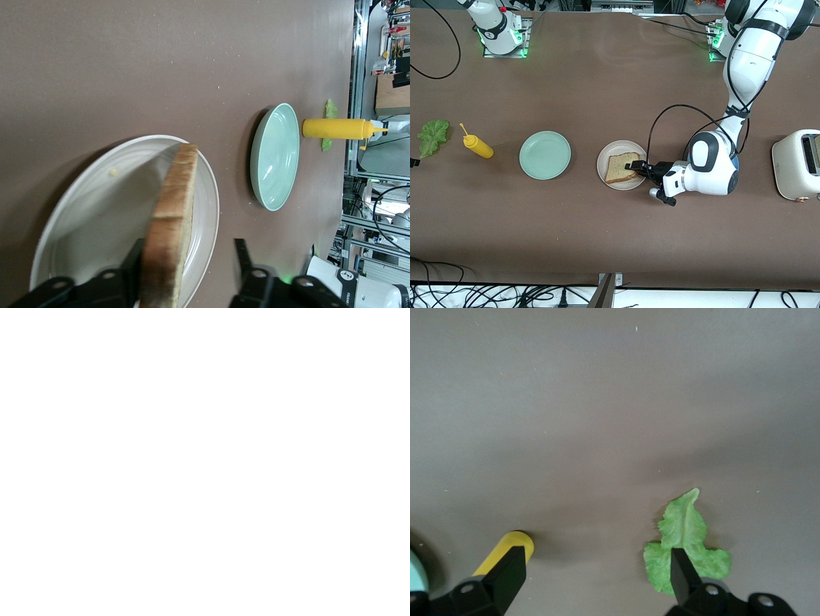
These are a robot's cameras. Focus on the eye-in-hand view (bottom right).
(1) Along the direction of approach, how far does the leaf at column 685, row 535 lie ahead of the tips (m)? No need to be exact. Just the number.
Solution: 0.15
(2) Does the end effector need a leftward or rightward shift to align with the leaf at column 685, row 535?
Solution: right
